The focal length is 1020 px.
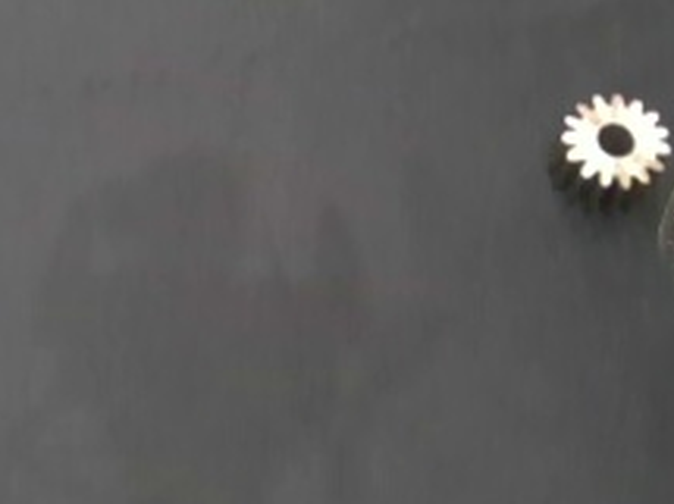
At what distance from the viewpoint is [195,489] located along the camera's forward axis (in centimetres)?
38.9

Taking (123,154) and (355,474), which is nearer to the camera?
(355,474)

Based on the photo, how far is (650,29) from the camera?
1.564 feet

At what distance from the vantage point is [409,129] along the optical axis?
450 mm

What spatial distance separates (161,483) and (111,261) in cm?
9.4

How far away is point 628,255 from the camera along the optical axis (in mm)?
436

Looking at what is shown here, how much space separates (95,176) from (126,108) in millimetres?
36

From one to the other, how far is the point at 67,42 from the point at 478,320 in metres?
0.22

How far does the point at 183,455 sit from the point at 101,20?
20.4 centimetres

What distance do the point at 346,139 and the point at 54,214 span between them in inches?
5.12

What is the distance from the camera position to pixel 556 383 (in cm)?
41.5

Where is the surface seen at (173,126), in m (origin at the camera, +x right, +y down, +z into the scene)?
(-0.073, -0.055, 0.442)

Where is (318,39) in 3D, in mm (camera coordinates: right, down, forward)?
(-10, -97, 464)

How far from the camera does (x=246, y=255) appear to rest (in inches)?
16.70

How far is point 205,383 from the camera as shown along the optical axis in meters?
0.40

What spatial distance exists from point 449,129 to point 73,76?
0.553ft

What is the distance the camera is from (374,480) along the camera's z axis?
0.40 m

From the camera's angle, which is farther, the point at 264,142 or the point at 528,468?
the point at 264,142

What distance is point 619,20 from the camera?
1.565ft

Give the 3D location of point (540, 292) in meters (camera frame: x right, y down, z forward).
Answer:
(0.080, 0.016, 0.427)

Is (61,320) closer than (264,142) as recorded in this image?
Yes
